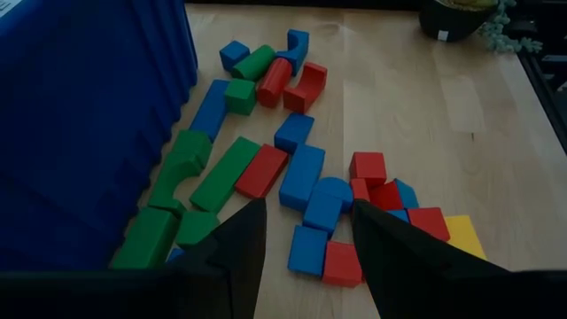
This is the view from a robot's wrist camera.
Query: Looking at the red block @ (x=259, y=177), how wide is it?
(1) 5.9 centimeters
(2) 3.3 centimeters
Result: (2) 3.3 centimeters
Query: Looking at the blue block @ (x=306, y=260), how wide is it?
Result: 2.9 centimeters
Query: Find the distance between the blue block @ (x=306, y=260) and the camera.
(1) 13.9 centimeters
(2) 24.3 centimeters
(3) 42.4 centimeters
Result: (2) 24.3 centimeters
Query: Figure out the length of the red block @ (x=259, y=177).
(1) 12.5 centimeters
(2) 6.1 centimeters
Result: (2) 6.1 centimeters
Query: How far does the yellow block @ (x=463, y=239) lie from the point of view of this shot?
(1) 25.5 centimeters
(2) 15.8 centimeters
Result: (1) 25.5 centimeters
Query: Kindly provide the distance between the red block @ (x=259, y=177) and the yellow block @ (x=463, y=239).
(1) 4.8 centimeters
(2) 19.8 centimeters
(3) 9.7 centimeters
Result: (2) 19.8 centimeters
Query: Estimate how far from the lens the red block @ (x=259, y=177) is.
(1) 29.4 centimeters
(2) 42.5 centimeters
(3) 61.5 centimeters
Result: (1) 29.4 centimeters
